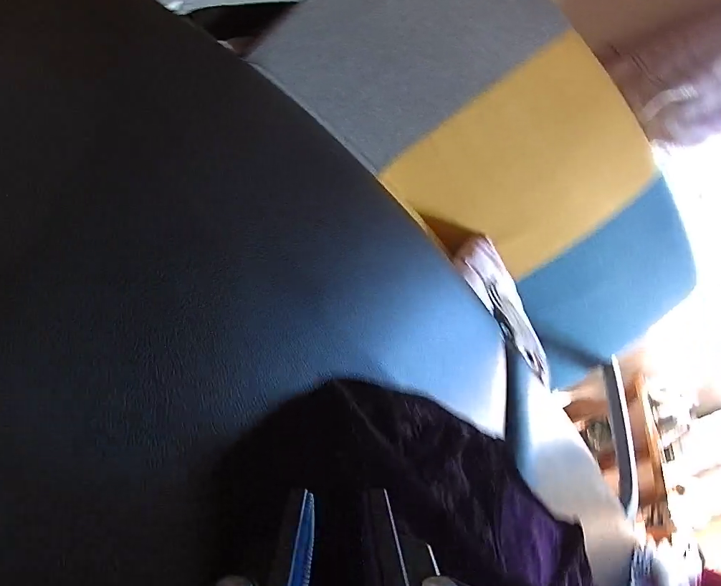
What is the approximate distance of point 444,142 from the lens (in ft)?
2.748

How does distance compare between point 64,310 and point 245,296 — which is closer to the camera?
point 64,310

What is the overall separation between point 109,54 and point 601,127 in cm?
88.0

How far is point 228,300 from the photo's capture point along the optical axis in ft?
0.725

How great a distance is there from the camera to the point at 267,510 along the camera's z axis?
0.175 m

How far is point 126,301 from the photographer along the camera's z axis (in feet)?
0.581

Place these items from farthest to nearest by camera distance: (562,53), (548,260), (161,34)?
1. (548,260)
2. (562,53)
3. (161,34)

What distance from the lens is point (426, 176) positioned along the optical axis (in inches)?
34.56

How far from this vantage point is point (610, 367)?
1.071m

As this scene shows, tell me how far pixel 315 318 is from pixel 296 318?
0.050 ft

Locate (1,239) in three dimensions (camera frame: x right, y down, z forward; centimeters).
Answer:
(-15.1, -3.2, 14.3)

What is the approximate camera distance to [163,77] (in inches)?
10.69

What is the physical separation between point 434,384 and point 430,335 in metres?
0.046

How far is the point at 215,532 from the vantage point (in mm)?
153

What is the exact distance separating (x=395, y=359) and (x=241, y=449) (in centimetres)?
14.5

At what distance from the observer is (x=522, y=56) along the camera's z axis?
2.360ft

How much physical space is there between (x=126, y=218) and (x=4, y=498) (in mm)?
142

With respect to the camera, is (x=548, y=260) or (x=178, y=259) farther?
(x=548, y=260)

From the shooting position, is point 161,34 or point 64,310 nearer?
point 64,310

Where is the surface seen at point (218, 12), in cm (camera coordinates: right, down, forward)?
(-27.7, -60.1, 75.6)

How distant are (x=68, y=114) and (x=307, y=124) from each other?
222 millimetres

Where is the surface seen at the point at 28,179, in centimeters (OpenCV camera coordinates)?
(-15.5, -6.3, 16.4)

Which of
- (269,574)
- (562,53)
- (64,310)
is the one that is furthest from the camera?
(562,53)
